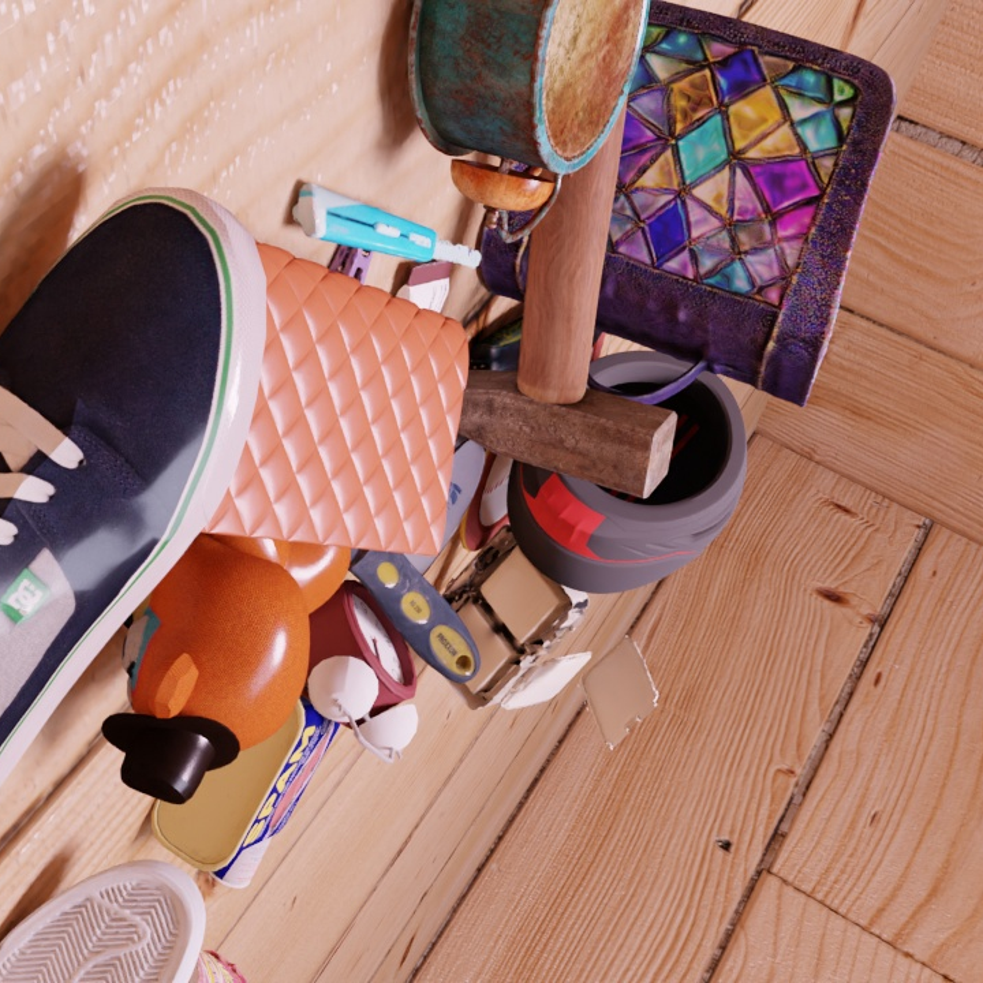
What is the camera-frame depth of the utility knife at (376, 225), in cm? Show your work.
Opposite edges: (296, 197), (479, 265)
Real size across the view: about 9.0 cm
Size in pixels = sqrt((479 - 296)^2 + (265 - 197)^2) = 195 px
Focal length: about 1250 px
Distance from the camera = focal length * real size / size in pixels = 1250 * 9.0 / 195 = 57.7 cm
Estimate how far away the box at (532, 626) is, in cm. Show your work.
Opposite edges: (452, 582), (625, 737)
Real size across the view: about 19.5 cm
Size in pixels = sqrt((625 - 452)^2 + (737 - 582)^2) = 232 px
Distance from the camera = focal length * real size / size in pixels = 1250 * 19.5 / 232 = 105.1 cm
